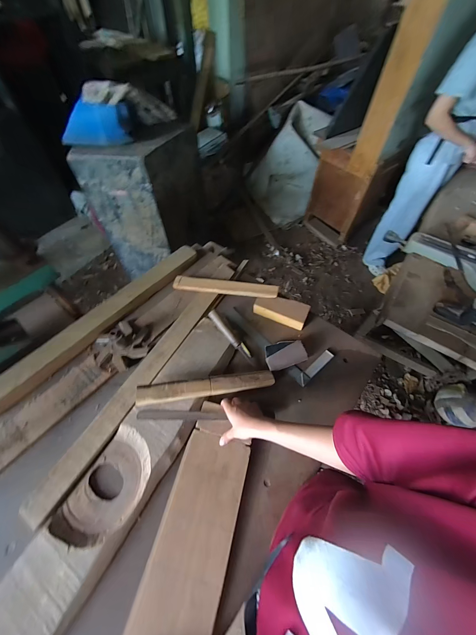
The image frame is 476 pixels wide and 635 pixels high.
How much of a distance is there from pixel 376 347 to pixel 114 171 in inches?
66.34

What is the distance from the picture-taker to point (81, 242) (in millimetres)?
1895

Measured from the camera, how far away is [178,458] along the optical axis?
21.00 inches

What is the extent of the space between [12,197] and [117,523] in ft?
6.454

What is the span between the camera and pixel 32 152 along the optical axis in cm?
154.7

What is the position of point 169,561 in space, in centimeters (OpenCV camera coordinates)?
(-12.0, 42.7, 44.0)

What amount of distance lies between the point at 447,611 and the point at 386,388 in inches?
57.88

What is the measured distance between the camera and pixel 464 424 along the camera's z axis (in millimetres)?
1183

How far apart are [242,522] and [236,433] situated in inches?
6.11

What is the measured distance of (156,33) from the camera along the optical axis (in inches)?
75.67

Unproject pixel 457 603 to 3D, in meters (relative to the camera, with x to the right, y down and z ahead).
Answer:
(0.116, 0.151, 0.133)

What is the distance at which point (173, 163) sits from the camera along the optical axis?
123.2cm

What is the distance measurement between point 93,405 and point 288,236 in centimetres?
190.2

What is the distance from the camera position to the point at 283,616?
24.9 centimetres

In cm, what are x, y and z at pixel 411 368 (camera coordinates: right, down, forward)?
(99.5, 29.5, 144.5)

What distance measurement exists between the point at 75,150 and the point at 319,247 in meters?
1.671

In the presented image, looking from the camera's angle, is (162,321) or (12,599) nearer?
(12,599)

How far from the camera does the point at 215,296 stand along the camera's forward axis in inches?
29.09

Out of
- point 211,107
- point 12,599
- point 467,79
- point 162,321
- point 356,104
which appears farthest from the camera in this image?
point 211,107

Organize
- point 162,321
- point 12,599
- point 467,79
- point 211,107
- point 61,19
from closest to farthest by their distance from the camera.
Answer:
point 12,599, point 162,321, point 467,79, point 61,19, point 211,107

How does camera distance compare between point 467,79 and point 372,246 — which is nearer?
point 467,79

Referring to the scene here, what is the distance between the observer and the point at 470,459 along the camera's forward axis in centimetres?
20.2

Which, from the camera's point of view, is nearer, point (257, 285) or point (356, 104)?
point (257, 285)
